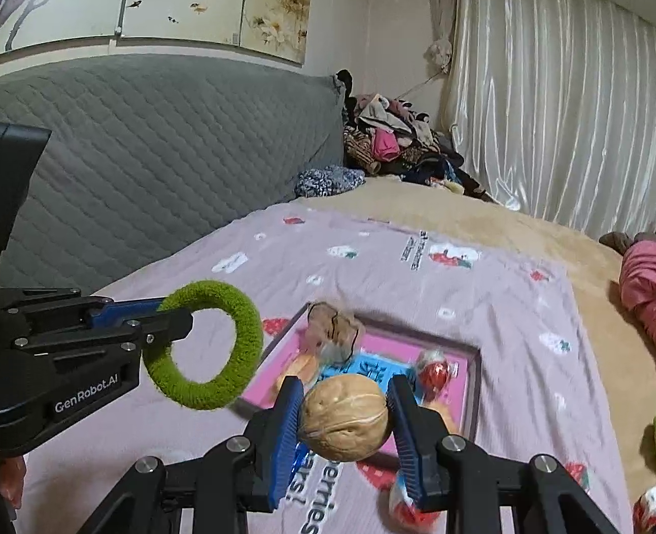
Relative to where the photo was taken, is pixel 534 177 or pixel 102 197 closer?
pixel 102 197

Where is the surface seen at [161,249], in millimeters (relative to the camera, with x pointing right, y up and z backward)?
(-457, 59, -768)

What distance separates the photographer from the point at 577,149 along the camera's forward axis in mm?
1780

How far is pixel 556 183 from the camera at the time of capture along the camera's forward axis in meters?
1.965

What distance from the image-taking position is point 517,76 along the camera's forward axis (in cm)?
175.4

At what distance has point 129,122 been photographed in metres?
0.612

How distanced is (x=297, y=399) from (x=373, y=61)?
2.907 metres

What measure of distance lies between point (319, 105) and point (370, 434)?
1.635 meters

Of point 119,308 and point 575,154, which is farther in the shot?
point 575,154

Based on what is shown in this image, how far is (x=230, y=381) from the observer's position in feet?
0.492

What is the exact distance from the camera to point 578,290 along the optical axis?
2.230 feet

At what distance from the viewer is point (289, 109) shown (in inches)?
48.86

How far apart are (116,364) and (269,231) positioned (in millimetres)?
766

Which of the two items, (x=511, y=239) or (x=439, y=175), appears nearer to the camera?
(x=511, y=239)

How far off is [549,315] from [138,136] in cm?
106.9

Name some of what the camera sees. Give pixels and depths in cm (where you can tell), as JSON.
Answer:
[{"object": "grey quilted headboard", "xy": [146, 162], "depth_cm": 68.9}, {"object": "ring", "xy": [244, 324]}, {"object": "walnut", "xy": [344, 423], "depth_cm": 9.0}]

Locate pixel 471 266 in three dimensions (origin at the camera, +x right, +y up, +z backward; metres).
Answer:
(0.362, 0.008, -0.733)

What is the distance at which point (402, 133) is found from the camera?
1797mm
